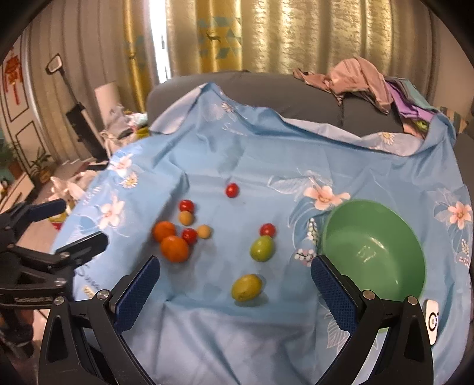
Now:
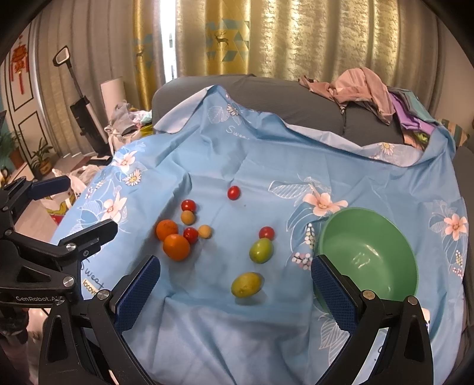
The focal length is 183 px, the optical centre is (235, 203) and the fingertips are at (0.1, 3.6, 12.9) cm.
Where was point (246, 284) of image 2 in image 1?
[246, 285]
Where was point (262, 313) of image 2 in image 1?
[264, 314]
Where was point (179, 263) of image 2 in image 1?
[179, 265]
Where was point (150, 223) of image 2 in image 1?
[147, 225]
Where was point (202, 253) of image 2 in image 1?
[202, 254]
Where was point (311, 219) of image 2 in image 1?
[313, 214]
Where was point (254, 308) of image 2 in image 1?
[256, 309]
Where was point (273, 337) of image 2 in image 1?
[278, 338]
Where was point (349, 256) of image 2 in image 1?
[353, 250]
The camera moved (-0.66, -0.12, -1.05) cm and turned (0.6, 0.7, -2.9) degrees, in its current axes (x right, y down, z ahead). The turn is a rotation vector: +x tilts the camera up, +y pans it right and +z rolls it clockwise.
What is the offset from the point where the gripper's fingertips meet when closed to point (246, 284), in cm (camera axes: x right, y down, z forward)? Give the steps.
Same point in image 1: (246, 285)
Lens distortion: small
With the camera's turn undone = (246, 285) rotated by (-0.6, -0.7, 2.9) degrees = (240, 288)
Parallax in x = 240 − 246 = -6 px, too small to triangulate
Depth ≈ 23.5 cm
Right of the camera ≈ 1.4 cm
Down from the camera ≈ 11.2 cm
Offset = (right, down, depth) − fingertips = (1.4, 11.2, 23.5) − (0.1, 3.6, 12.9) = (1.3, 7.6, 10.6) cm
Between the fingers? no
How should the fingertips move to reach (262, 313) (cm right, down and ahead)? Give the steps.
Same point in image 1: (264, 314)
Lens distortion: too large to triangulate
Depth ≈ 21.1 cm
Right of the camera ≈ 3.5 cm
Down from the camera ≈ 14.7 cm
Offset = (right, down, depth) − fingertips = (3.5, 14.7, 21.1) − (0.1, 3.6, 12.9) = (3.4, 11.1, 8.2) cm
Between the fingers? no
